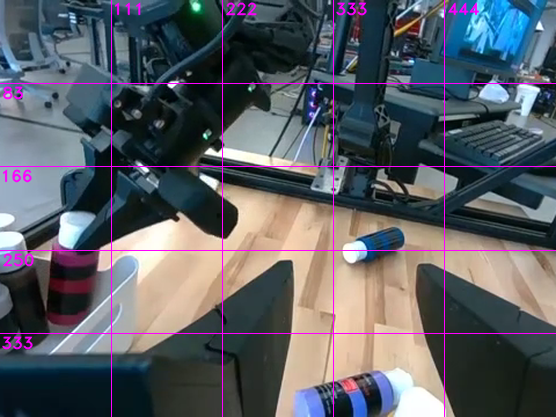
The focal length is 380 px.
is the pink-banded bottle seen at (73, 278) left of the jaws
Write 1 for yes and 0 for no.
1
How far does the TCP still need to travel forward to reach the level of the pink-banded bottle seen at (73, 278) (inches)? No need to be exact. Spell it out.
seven inches
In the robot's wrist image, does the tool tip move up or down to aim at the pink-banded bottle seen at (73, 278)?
down
